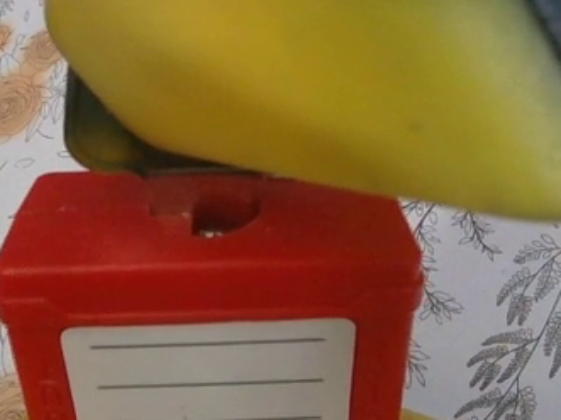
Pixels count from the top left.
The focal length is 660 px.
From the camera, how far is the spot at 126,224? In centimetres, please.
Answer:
6.2 centimetres.
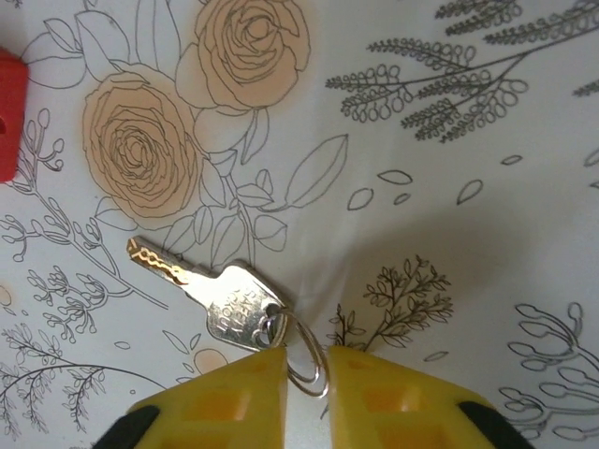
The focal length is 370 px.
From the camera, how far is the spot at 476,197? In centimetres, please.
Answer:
7.0 centimetres.
